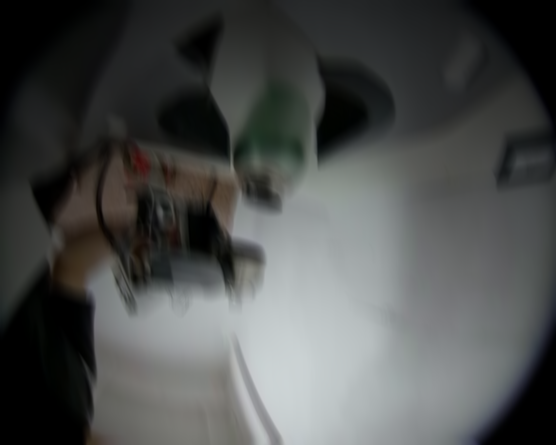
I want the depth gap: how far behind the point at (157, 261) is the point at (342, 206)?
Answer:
33 cm
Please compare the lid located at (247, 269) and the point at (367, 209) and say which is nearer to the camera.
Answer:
the lid located at (247, 269)
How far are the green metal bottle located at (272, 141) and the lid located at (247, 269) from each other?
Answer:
10 cm
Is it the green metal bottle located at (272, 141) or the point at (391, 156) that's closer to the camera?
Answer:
the green metal bottle located at (272, 141)
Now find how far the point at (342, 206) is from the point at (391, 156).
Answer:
25 cm
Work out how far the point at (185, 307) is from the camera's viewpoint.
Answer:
112 cm
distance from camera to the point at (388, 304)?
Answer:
21 cm
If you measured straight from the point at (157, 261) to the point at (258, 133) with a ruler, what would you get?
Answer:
12 cm
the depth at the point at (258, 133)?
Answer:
8 cm
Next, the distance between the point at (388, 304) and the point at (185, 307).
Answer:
172 cm
